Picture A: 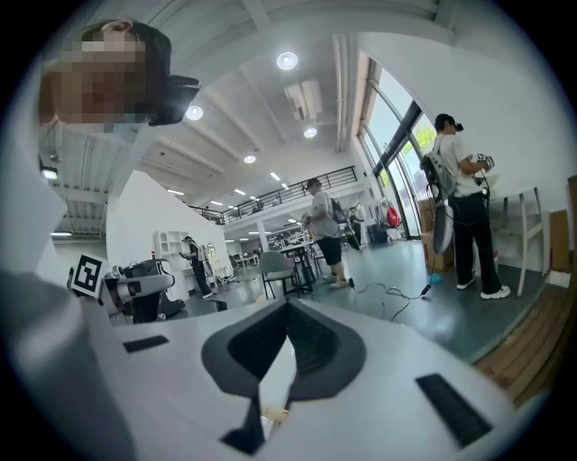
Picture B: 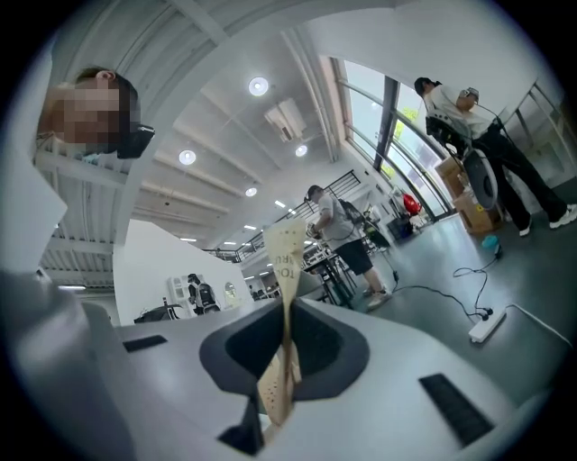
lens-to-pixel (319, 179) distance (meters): 6.40
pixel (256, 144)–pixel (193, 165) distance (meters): 2.84
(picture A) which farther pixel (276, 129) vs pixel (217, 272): pixel (276, 129)
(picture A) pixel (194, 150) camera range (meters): 5.29
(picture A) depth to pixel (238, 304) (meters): 2.10
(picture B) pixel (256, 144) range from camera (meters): 5.15
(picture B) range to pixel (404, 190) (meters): 3.19
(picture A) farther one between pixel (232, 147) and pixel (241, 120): pixel (232, 147)
